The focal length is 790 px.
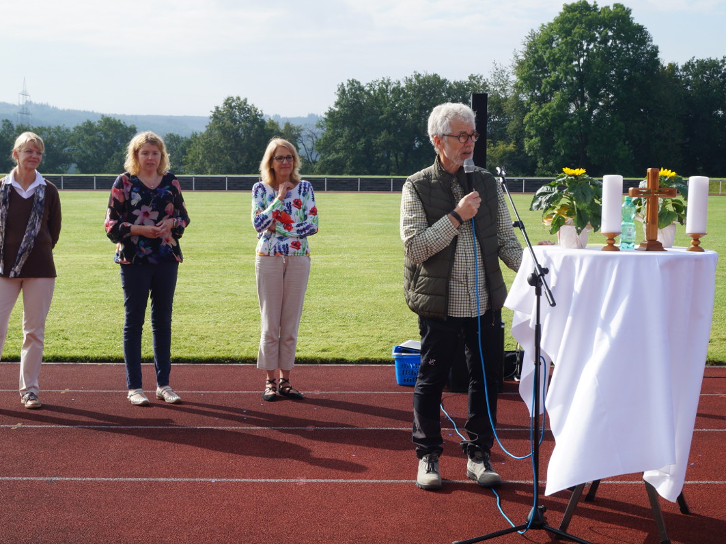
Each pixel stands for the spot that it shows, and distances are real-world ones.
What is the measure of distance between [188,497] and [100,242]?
634 inches

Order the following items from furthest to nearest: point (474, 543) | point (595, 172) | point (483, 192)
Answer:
1. point (595, 172)
2. point (483, 192)
3. point (474, 543)

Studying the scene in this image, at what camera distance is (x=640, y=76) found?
6460 cm

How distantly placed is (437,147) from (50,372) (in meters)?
4.72

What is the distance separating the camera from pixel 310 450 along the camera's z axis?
5167mm

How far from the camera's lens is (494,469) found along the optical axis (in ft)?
15.9

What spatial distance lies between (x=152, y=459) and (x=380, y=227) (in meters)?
19.5

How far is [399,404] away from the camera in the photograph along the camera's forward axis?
6323mm

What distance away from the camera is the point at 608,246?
3956 mm

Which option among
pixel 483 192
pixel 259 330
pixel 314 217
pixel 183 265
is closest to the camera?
pixel 483 192

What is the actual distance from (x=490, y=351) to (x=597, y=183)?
3.89 feet

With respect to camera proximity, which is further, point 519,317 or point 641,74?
point 641,74

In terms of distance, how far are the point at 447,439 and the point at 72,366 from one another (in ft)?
13.1

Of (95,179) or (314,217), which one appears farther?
(95,179)

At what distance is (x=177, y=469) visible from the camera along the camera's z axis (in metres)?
4.77

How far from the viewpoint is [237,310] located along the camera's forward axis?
10791 millimetres

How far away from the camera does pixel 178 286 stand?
509 inches

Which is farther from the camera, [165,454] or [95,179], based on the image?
[95,179]

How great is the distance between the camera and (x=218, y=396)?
257 inches

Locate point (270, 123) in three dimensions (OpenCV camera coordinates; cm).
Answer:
(-917, -1474, 7841)

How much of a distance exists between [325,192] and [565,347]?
46333 mm

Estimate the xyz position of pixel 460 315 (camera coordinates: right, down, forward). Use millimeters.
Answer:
(541, 238, 4385)

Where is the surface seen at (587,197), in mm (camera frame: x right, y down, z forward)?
(1229, -407, 4347)
